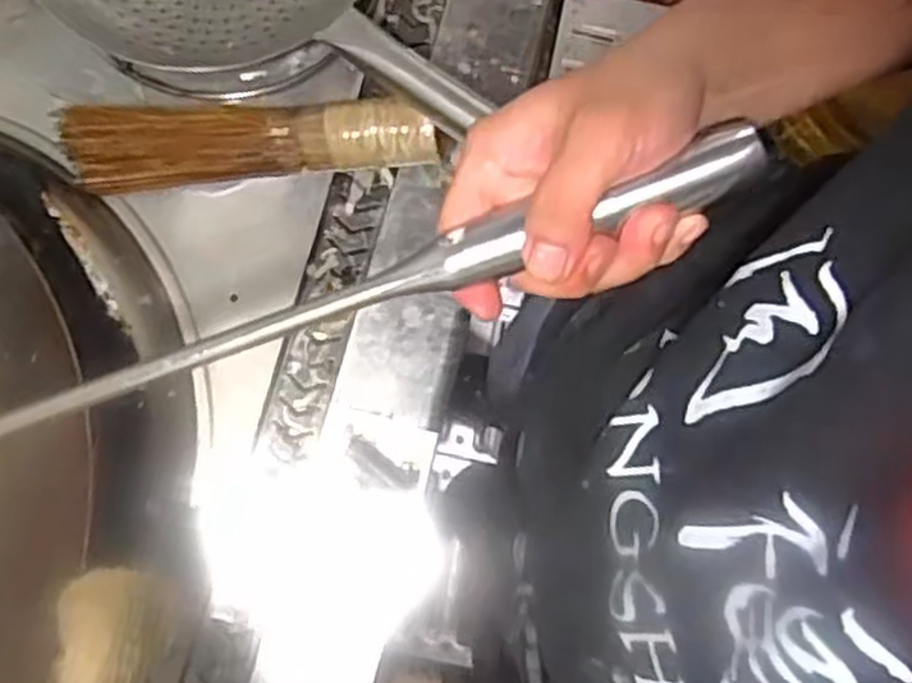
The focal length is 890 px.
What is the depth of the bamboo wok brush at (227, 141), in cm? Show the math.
Opposite edges: (61, 150), (437, 140)
True size parallel to the image plane ~ 27.9 cm
Size in the image = sqrt((437 - 61)**2 + (150 - 140)**2) = 376 px
Depth = focal length * true size / size in the image = 890 * 27.9 / 376 = 66.0 cm
